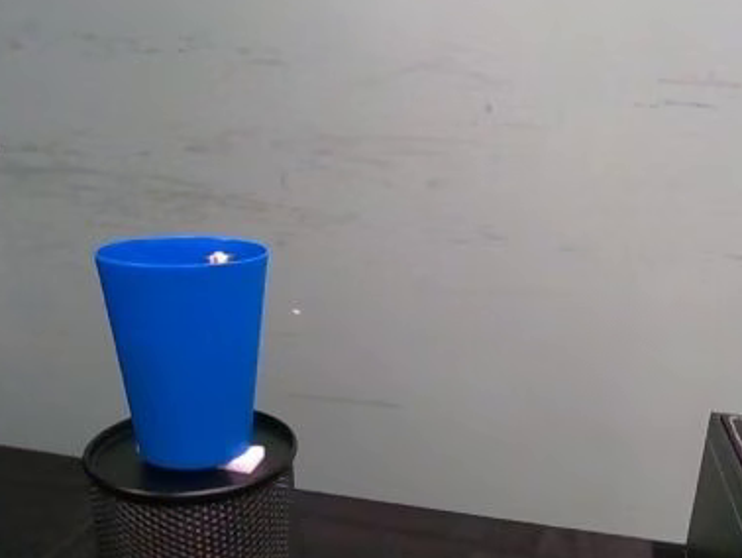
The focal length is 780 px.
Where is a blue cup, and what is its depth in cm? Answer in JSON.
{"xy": [181, 293], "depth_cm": 26.3}
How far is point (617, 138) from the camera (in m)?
0.690
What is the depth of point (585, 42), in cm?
67.1
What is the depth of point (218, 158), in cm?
75.0
